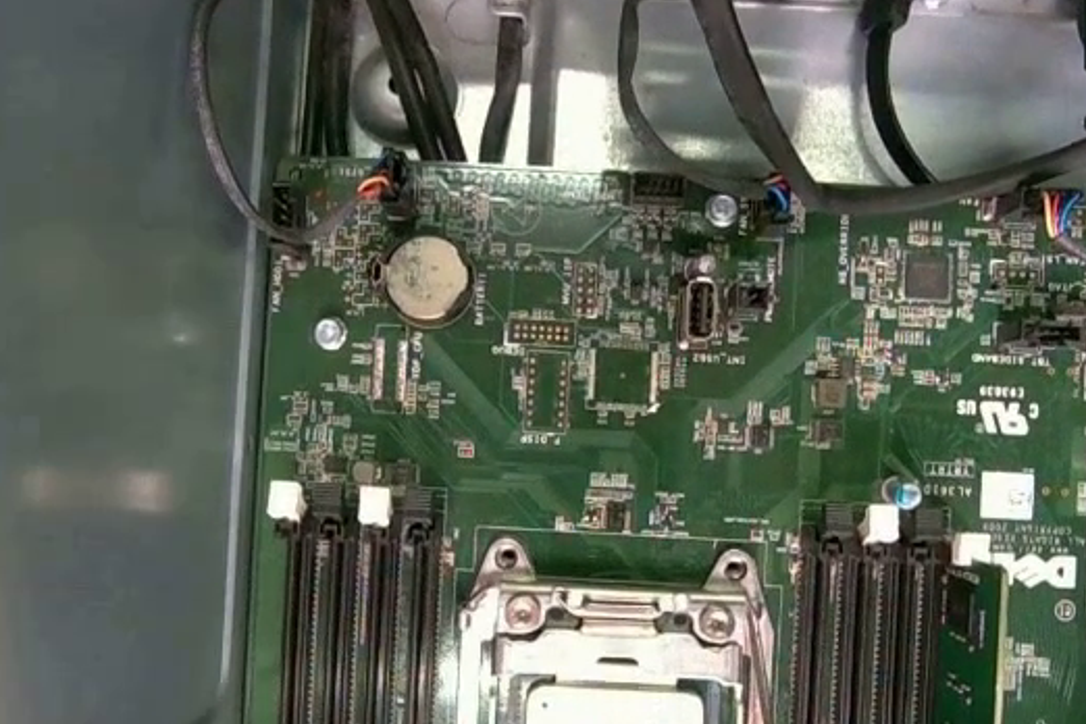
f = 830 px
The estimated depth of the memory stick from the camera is 179 mm.
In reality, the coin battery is 21 mm wide.
